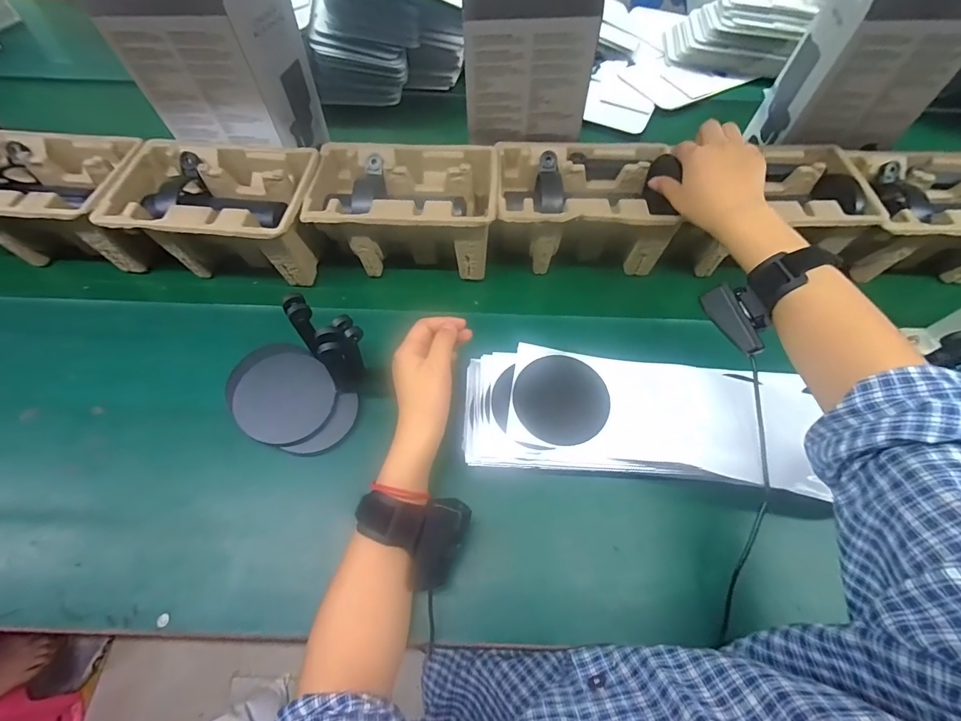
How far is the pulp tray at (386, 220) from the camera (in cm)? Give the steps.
Opposite edges: (300, 212), (496, 212)
Actual span ≈ 25.2 cm
Apparent span = 496 − 300 = 196 px
Focal length ≈ 410 px
Depth = focal length × actual span / apparent span = 410 × 25.2 / 196 = 52.7 cm
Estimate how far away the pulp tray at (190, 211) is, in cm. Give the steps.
Opposite edges: (89, 219), (318, 232)
Actual span ≈ 28.9 cm
Apparent span = √((318 − 89)² + (232 − 219)²) = 229 px
Depth = focal length × actual span / apparent span = 410 × 28.9 / 229 = 51.7 cm
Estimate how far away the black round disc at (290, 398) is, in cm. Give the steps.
Opposite edges: (230, 396), (335, 396)
Actual span ≈ 11.1 cm
Apparent span = 335 − 230 = 105 px
Depth = focal length × actual span / apparent span = 410 × 11.1 / 105 = 43.3 cm
